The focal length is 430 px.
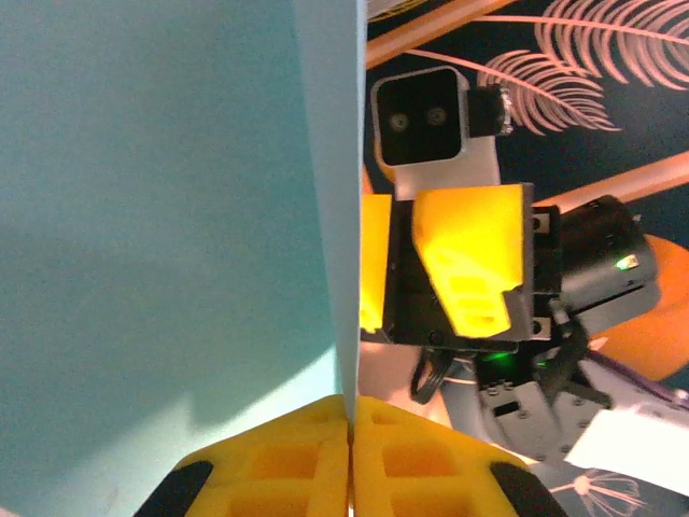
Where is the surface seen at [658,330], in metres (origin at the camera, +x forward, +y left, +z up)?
(0.601, -0.450, -0.098)

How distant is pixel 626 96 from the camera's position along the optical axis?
2.023 feet

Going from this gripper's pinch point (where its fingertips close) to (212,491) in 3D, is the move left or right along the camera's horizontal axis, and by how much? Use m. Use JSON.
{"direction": "left", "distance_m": 0.019}

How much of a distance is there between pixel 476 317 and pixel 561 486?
0.62m

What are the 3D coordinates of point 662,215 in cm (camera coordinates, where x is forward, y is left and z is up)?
(60.9, -46.3, 6.5)

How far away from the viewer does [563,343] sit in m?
0.25

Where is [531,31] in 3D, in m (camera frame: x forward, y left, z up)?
(0.651, -0.291, 0.354)

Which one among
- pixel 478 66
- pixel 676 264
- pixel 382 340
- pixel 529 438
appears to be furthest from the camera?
pixel 478 66

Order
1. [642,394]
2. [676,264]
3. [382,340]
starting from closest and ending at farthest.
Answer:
[382,340]
[642,394]
[676,264]

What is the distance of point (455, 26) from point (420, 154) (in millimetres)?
597

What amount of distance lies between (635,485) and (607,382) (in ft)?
1.45

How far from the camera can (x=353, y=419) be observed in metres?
0.08

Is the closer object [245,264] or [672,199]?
[245,264]

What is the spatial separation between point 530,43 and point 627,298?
563 millimetres

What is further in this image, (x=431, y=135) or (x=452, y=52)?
(x=452, y=52)

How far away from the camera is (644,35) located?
60.7 cm

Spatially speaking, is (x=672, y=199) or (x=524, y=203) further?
(x=672, y=199)

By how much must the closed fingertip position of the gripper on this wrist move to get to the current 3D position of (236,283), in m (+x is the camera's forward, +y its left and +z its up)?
(0.049, 0.037, 0.027)

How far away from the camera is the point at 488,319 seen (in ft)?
0.48

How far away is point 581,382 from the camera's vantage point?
27.1 cm

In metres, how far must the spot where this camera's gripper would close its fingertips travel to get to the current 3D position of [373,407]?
0.01

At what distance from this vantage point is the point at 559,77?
0.64 metres

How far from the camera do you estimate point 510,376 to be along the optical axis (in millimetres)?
251

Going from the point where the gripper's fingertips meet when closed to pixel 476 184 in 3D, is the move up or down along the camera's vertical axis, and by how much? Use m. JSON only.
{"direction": "up", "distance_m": 0.070}

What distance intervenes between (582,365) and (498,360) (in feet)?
0.25

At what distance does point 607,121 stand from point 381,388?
54.6 cm

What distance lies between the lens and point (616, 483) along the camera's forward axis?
59.1 cm
